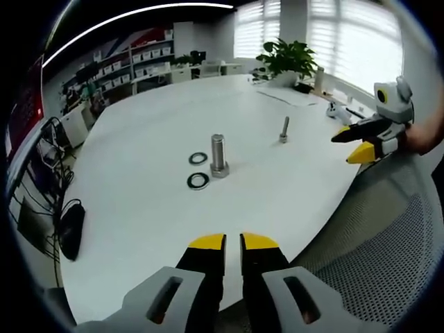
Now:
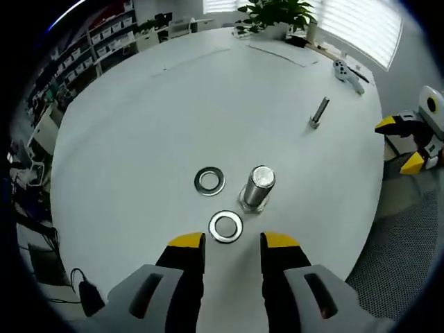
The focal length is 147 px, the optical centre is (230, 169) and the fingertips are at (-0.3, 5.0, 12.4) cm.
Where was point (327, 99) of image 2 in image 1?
[288, 117]
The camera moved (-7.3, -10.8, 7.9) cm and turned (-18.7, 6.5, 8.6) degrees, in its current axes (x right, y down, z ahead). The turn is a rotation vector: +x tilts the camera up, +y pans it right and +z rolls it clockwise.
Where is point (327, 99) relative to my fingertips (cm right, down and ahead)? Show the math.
Match in image 1: (288, 117)
Lens distortion: too large to triangulate
Estimated depth: about 16.3 cm
Right of the camera: about 14.1 cm
Down from the camera: about -10.1 cm
From the fingertips = (right, down, depth) - fingertips = (14.1, -10.1, 16.3) - (-0.3, 5.0, 12.4) = (14.4, -15.1, 3.9) cm
Is that point where the fingertips would close? no
